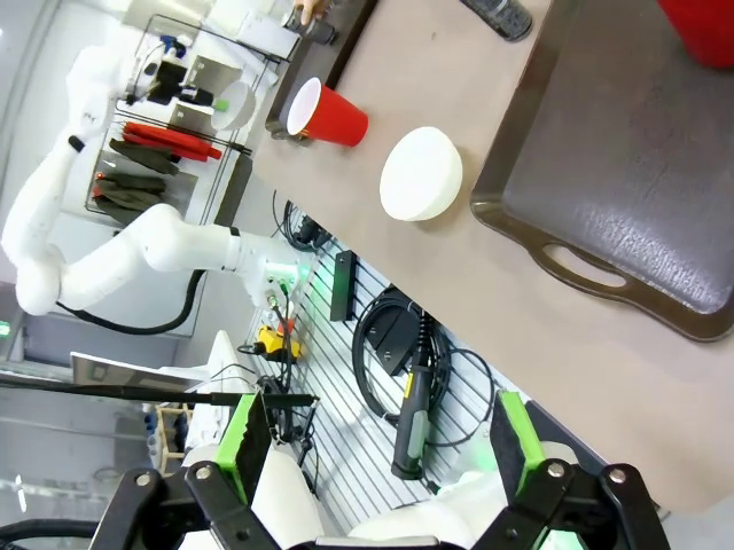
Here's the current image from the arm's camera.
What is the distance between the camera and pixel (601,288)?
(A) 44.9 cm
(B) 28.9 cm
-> (B)
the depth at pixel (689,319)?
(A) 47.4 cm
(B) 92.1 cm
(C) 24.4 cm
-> (C)
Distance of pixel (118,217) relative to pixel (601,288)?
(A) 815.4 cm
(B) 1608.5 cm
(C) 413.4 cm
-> (C)
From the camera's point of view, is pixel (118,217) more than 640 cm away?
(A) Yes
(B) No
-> (B)
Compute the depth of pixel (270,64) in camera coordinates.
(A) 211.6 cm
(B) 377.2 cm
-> (B)
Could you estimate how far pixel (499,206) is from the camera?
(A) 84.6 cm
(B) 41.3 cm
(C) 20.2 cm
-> (B)
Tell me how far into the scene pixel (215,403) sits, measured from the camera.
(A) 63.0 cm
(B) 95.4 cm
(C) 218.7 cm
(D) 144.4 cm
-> (A)
